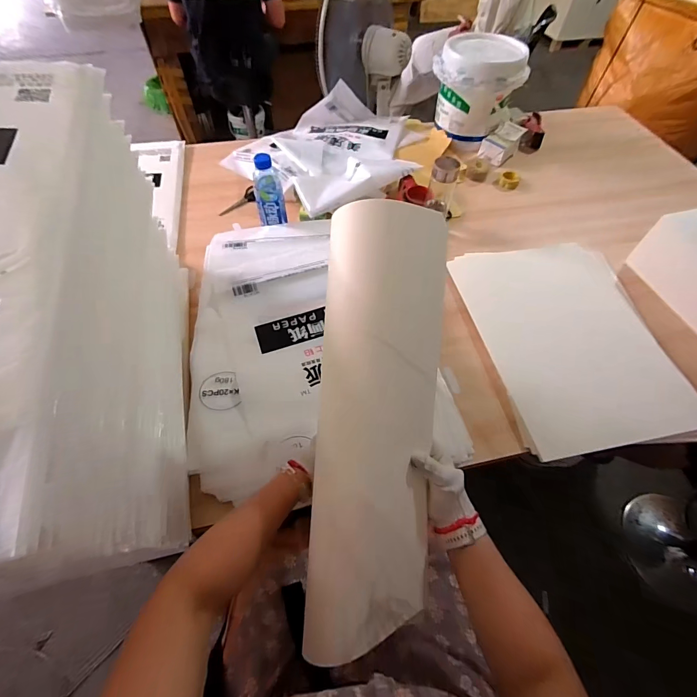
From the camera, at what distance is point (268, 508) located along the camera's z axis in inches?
16.87

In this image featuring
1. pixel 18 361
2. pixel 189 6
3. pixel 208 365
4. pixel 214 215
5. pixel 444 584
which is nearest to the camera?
pixel 18 361

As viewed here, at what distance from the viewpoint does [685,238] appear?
1.031 m

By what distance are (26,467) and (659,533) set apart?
5.556ft

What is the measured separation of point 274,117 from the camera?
2396 millimetres

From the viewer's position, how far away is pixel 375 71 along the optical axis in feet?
3.913

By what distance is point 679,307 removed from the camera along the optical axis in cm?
106.1

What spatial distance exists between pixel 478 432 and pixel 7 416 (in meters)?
0.718

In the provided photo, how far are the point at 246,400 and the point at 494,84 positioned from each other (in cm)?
111.7

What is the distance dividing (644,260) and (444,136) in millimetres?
747

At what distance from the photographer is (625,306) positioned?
2.556ft

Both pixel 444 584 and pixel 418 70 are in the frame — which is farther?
pixel 418 70

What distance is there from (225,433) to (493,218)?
35.83 inches

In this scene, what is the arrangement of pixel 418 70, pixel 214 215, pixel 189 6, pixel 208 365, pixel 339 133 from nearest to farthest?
pixel 208 365
pixel 214 215
pixel 339 133
pixel 189 6
pixel 418 70

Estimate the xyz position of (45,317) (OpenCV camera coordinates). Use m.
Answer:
(-0.218, -0.022, 0.257)

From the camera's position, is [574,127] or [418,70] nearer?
[574,127]

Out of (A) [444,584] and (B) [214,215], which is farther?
(B) [214,215]

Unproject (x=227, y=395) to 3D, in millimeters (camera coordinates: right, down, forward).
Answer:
(-222, 86, 653)

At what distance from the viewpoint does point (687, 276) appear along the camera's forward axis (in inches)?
40.38

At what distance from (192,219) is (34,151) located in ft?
2.159

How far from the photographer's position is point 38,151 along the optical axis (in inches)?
13.87

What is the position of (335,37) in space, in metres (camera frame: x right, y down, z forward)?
(-0.047, -1.089, 1.249)

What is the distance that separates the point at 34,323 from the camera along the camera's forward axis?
0.831 feet
